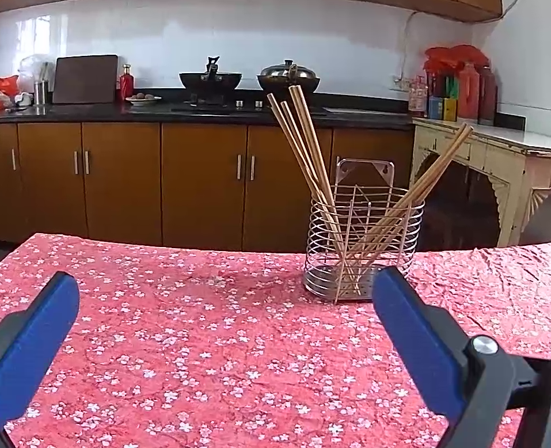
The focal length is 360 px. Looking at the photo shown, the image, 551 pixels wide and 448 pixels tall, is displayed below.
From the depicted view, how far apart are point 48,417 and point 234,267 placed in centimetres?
33.3

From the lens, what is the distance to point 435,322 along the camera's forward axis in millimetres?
92

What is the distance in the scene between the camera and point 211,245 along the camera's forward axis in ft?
5.413

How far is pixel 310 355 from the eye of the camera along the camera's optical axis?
348 mm

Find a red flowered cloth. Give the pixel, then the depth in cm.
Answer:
(228, 372), 31.5 cm

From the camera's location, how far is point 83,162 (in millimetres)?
1427

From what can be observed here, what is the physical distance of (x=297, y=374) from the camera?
32.0 cm

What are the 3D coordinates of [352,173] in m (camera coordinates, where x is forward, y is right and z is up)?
(1.590, 0.355, 0.222)

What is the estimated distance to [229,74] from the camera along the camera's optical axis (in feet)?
5.122

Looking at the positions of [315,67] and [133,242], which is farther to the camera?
[315,67]

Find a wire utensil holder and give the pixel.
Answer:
(364, 246)

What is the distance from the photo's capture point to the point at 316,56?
189.5 cm

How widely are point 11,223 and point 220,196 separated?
3.760 ft

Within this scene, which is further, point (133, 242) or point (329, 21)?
point (329, 21)

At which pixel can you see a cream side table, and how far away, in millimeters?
[528, 154], 784 millimeters

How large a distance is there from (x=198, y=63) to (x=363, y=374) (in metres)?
1.913

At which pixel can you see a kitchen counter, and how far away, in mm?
(142, 113), 1401 mm

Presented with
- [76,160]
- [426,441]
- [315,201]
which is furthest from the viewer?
[76,160]

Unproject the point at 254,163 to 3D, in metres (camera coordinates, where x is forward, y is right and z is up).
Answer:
(1.517, -0.088, 0.261)

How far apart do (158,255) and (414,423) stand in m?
0.417

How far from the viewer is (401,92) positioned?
6.637ft
